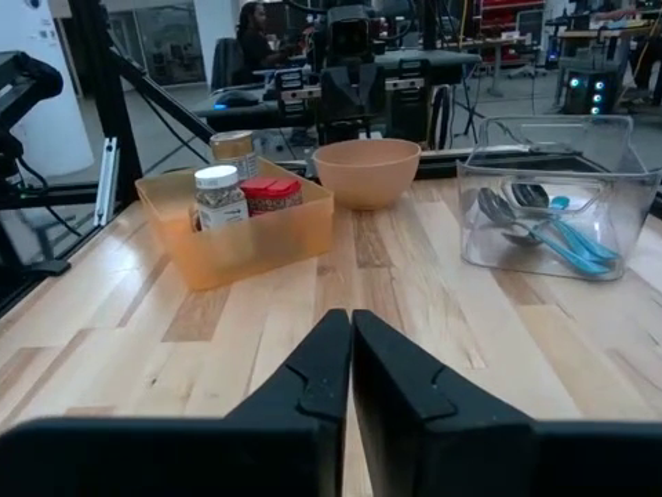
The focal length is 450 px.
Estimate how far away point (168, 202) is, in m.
0.673
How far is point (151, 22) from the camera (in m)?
3.941
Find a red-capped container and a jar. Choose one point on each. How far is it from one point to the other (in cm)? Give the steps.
Red-capped container: pixel (272, 193), depth ≈ 48.1 cm
Jar: pixel (219, 198), depth ≈ 46.5 cm
Offset in the image plane ≈ 5.3 cm
Depth offset = 48.1 - 46.5 = 1.6 cm
Distance = √(offset in the image plane² + depth offset²) = √(5.3² + 1.6²) = 5.5 cm
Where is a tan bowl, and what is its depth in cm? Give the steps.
Pixel: (367, 167)
Edges: (320, 176), (415, 172)
Size in pixels = √((415 - 320)² + (176 - 172)²) = 95 px
Real size ≈ 12.6 cm
Distance = focal length · real size / size in pixels = 450 · 12.6 / 95 = 59.7 cm
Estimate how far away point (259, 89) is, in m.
1.393
